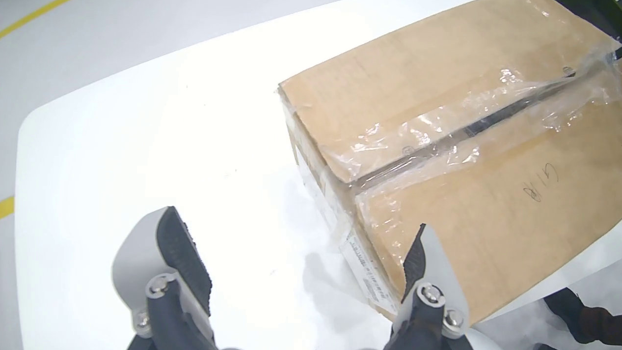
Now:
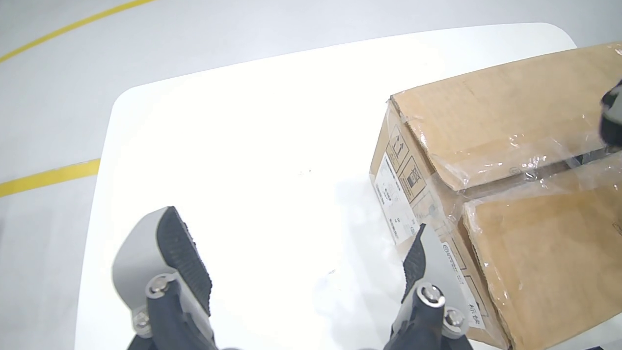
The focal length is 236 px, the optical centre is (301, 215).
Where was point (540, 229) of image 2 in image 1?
[440, 209]
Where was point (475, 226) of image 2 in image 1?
[369, 219]
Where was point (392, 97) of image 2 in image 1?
[280, 85]
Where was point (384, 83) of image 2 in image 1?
[302, 63]
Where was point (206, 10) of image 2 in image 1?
[124, 3]
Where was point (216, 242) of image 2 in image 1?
hidden
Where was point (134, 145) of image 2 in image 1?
[47, 173]
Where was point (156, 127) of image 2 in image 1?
[67, 148]
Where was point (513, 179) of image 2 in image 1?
[406, 160]
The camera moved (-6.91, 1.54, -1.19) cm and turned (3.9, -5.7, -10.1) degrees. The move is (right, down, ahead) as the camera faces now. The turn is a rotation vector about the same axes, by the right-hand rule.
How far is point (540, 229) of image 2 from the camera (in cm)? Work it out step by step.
Same point in image 1: (440, 209)
Lens distortion: too large to triangulate
Depth ≈ 17.1 cm
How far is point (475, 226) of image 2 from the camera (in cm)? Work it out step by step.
Same point in image 1: (369, 219)
Lens distortion: small
With the camera's turn undone = (369, 219) rotated by (-3.9, 5.7, 10.1) degrees = (392, 250)
Parallax in x = 392 - 475 = -83 px
Pixels from centre = 392 - 301 = 91 px
Depth = (focal length * move right - pixels from centre * move ahead) / parallax = (236 * (-6.91) - 91 * (-1.19)) / (-83) = (-1630.76 - (-108.29)) / (-83) = -1522.47 / (-83) = 18.3 cm
